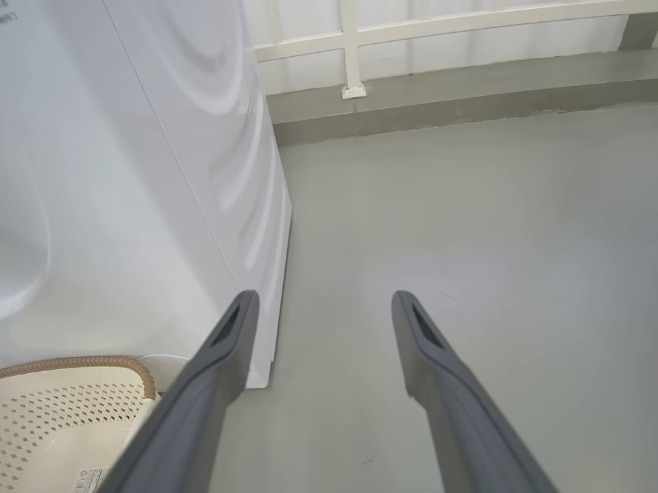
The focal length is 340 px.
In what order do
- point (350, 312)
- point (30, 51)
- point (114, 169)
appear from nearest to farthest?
point (30, 51) → point (114, 169) → point (350, 312)

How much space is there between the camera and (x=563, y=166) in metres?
0.820

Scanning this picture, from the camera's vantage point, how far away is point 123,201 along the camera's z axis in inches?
9.63

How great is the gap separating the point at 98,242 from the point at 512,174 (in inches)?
33.27

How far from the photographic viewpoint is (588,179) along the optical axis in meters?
0.768

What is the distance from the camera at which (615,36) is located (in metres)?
1.139

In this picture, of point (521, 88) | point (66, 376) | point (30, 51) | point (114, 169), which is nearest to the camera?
point (30, 51)

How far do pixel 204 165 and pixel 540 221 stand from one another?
2.136 feet

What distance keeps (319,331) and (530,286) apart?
1.199 ft

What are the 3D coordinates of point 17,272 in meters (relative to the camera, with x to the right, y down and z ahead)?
(-0.315, 0.026, 0.318)

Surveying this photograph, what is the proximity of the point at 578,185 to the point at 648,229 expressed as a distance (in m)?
0.167

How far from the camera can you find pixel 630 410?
0.412 m

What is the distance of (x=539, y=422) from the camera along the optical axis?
1.363 feet

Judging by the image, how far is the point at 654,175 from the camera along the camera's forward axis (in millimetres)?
751

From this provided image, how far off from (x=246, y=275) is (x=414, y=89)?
925mm

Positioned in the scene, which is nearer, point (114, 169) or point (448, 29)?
point (114, 169)

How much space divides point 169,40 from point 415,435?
19.89 inches

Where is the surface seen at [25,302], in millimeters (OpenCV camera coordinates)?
(-317, 58, 326)

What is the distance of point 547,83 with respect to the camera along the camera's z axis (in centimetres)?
99.3

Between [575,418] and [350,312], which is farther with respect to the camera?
[350,312]

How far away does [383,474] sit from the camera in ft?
1.283

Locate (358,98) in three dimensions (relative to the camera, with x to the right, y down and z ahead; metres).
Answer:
(0.090, -0.460, 1.096)

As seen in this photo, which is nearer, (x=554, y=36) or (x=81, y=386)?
(x=81, y=386)
